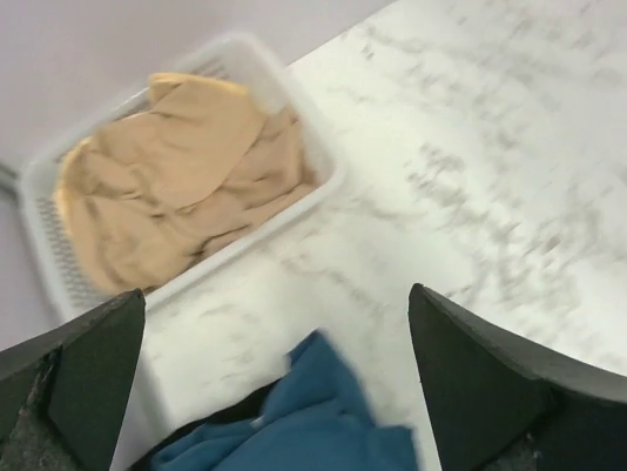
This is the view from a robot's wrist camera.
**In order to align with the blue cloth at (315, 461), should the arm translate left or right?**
Right, that's it.

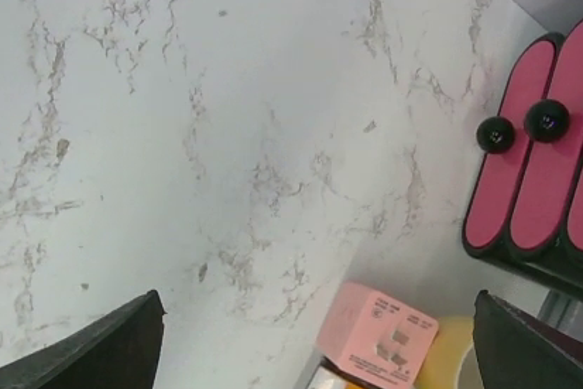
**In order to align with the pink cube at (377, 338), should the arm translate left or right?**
Right, that's it.

